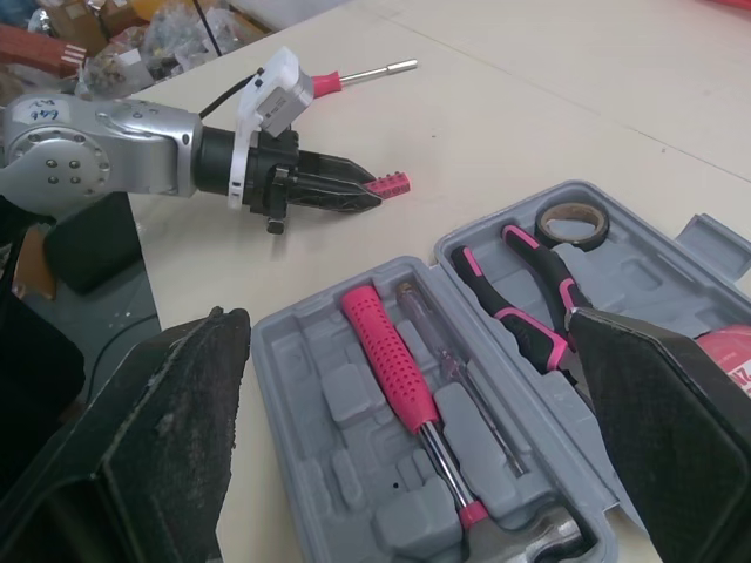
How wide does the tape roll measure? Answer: To grasp the tape roll, the gripper must open about 4.4 cm.
